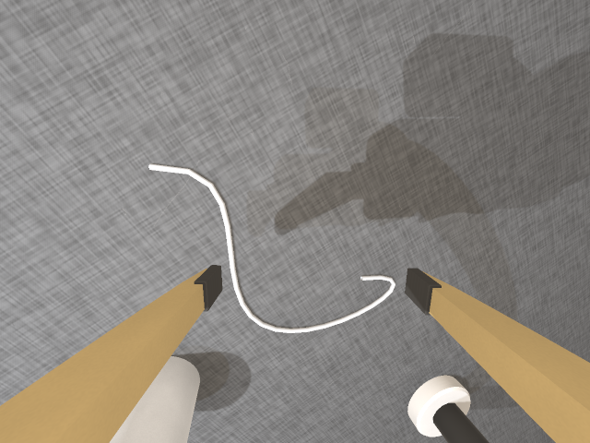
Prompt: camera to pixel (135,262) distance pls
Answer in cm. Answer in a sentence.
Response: The distance from the camera to pixel (135,262) is 18.1 centimetres.

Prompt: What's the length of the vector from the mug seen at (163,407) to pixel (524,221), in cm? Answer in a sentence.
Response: The distance from the mug seen at (163,407) to pixel (524,221) is 43.0 centimetres.

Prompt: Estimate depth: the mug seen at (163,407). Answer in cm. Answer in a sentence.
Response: From the viewpoint of this photo, the mug seen at (163,407) is 16.8 centimetres away.

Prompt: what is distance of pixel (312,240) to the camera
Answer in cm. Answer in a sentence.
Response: From the lens, pixel (312,240) is about 21.1 centimetres away.

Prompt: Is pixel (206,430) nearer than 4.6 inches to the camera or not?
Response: No

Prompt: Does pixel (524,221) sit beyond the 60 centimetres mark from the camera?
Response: No

